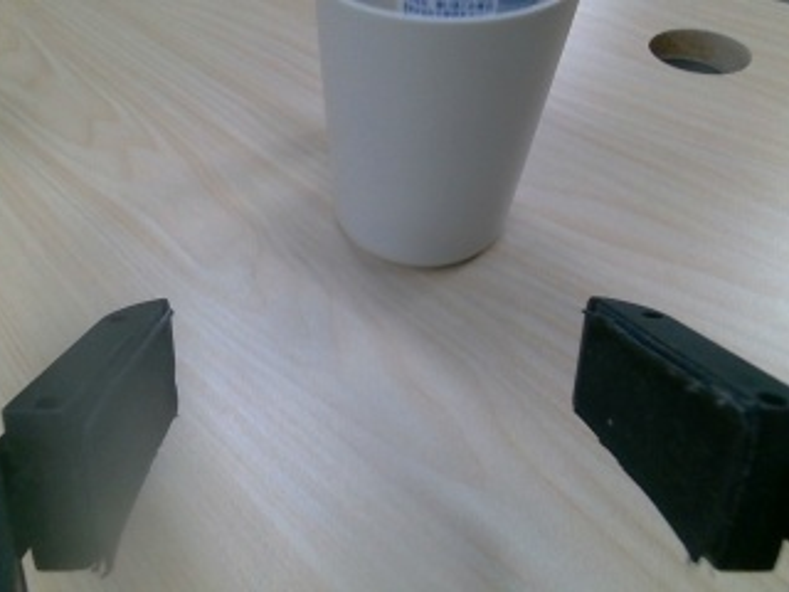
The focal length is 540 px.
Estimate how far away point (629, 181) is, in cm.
22.9
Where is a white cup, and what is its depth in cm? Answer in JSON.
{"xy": [437, 80], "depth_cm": 13.9}
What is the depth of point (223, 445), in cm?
16.7
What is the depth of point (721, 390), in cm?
6.7
